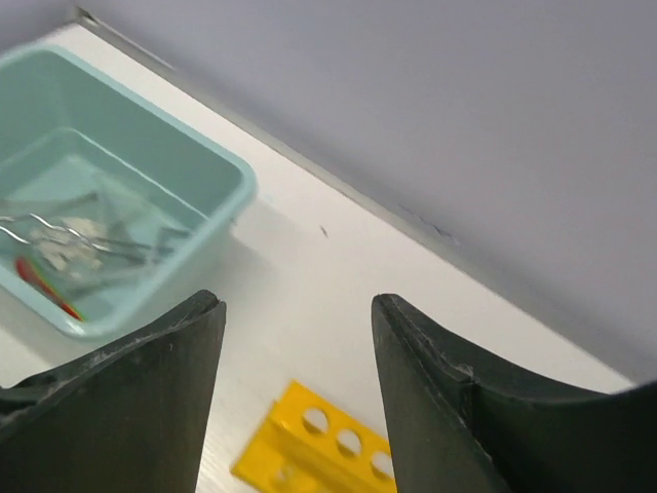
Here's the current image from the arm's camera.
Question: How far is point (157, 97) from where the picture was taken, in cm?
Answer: Approx. 63.4 cm

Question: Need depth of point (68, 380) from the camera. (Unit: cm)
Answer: Approx. 7.0 cm

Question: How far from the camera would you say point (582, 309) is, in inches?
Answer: Approx. 22.9 in

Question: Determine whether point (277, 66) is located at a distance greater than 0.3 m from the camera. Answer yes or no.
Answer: Yes

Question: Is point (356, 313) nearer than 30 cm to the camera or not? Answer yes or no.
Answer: No

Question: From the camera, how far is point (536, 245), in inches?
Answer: Approx. 21.9 in

